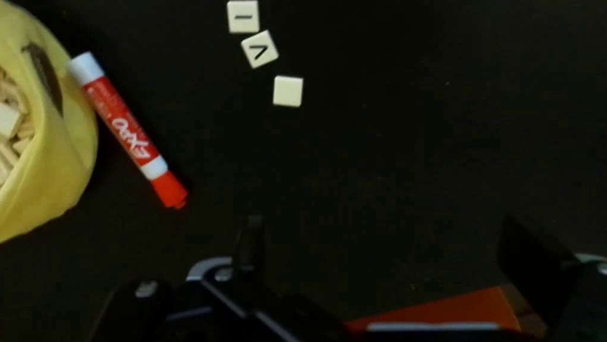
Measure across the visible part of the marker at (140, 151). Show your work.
Real span: about 12.1 cm
Opposite edges: (76, 57), (180, 208)
Span in the image = sqrt((180 - 76)^2 + (208 - 57)^2) = 183 px
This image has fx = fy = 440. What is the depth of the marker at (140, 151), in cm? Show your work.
Depth = focal length * real span / span in the image = 440 * 12.1 / 183 = 29.1 cm
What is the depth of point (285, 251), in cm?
34.9
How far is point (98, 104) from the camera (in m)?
0.288
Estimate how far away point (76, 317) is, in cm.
38.3
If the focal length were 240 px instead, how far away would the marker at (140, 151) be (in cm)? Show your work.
Depth = focal length * real span / span in the image = 240 * 12.1 / 183 = 15.9 cm
